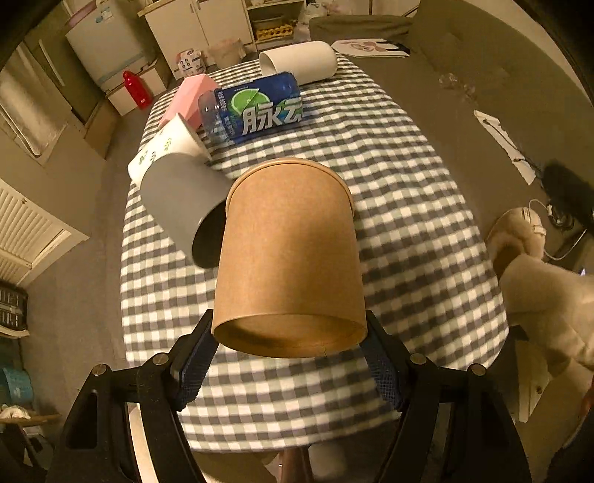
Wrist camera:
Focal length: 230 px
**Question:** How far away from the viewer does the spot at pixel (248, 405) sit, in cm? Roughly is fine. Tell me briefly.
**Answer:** The spot at pixel (248, 405) appears at a camera distance of 15 centimeters.

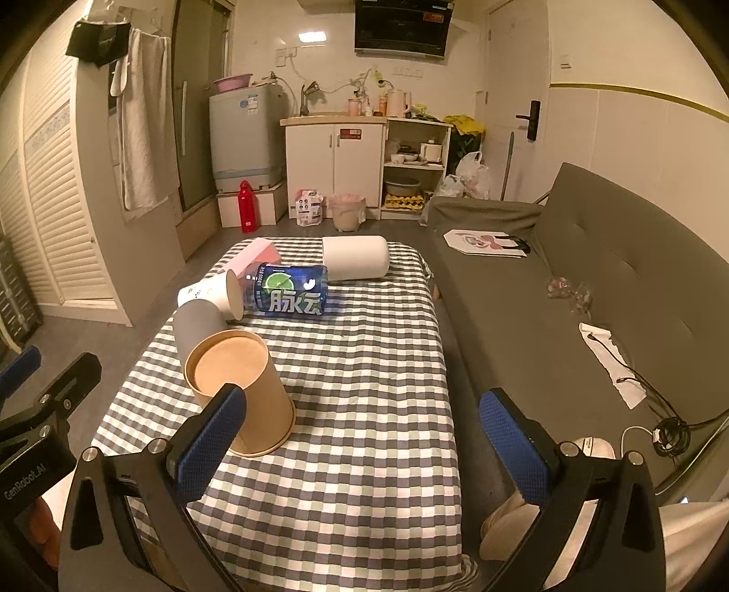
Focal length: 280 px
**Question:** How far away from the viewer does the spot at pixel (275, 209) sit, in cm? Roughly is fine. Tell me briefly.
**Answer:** The spot at pixel (275, 209) appears at a camera distance of 196 centimeters.

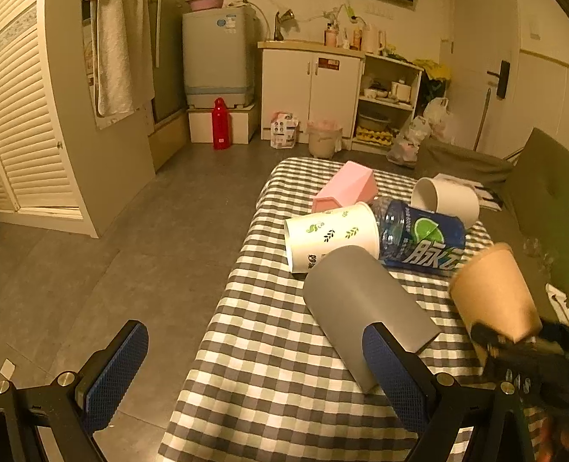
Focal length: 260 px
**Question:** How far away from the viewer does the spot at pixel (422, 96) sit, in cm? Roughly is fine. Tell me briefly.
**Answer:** The spot at pixel (422, 96) appears at a camera distance of 173 centimeters.

